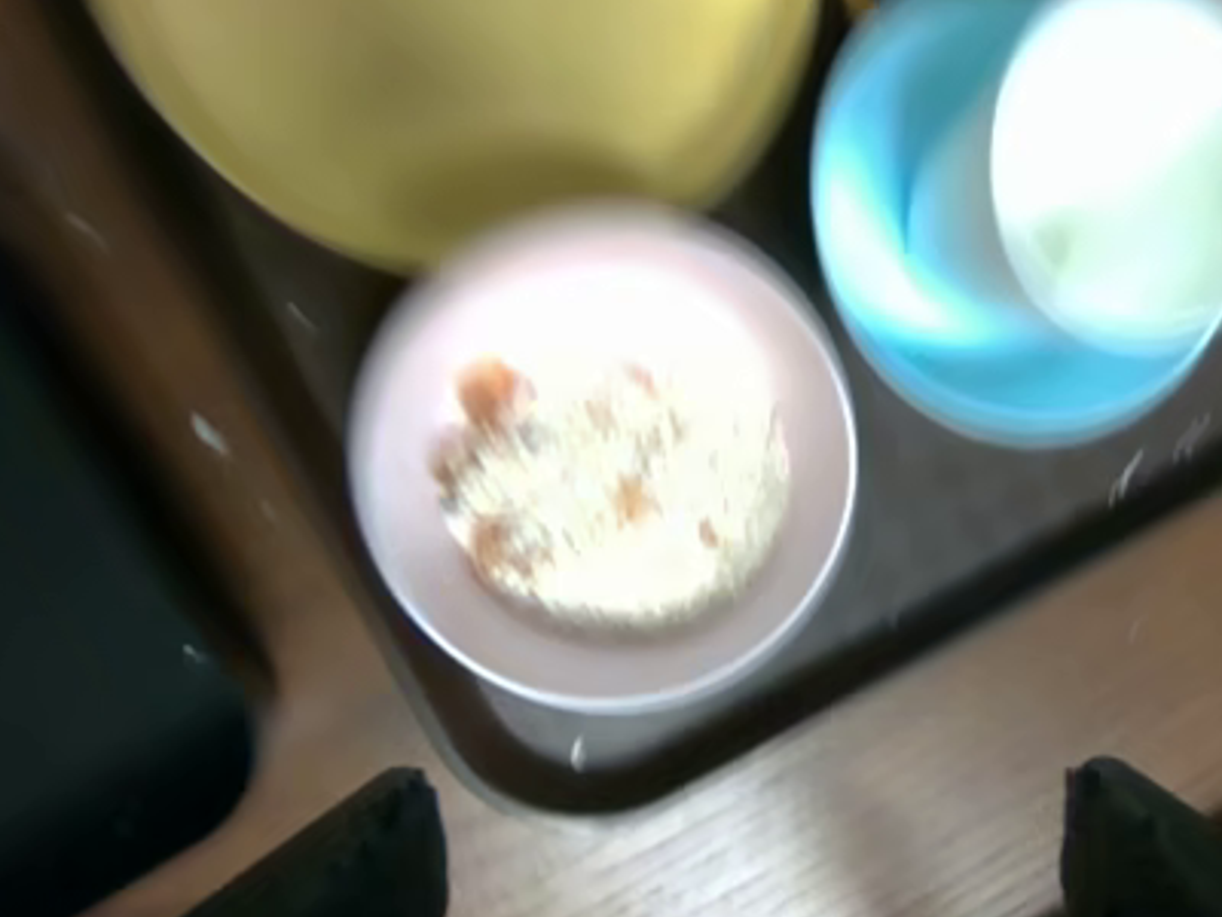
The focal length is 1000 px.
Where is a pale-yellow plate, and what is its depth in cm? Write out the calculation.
Pixel: (432, 68)
Edge pixels: (145, 90), (792, 90)
Size in the image = 792 - 145 = 647 px
Actual size ≈ 16.5 cm
Depth = focal length · actual size / size in the image = 1000 · 16.5 / 647 = 25.5 cm
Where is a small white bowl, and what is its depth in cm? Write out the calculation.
Pixel: (615, 282)
Edge pixels: (492, 234), (718, 685)
Size in the image = √((718 - 492)² + (685 - 234)²) = 504 px
Actual size ≈ 13.0 cm
Depth = focal length · actual size / size in the image = 1000 · 13.0 / 504 = 25.8 cm
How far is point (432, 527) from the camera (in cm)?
25.6
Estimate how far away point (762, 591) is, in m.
0.263
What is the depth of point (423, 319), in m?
0.247
